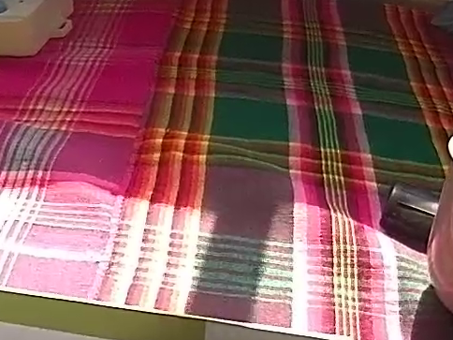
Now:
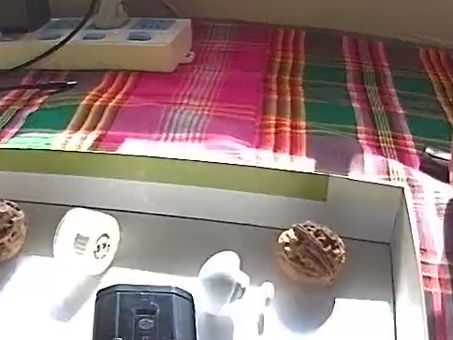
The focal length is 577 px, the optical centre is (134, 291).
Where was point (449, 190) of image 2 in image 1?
[425, 274]
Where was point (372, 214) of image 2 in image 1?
out of view
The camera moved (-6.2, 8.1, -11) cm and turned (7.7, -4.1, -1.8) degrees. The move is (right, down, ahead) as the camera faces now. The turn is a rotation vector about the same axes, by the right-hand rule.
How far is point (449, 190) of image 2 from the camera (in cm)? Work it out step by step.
In image 1: (425, 274)
Lens distortion: too large to triangulate
Estimated depth ≈ 29.8 cm
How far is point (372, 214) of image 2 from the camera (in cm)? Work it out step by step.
In image 1: out of view, so can't triangulate
Estimated depth ≈ 25.6 cm
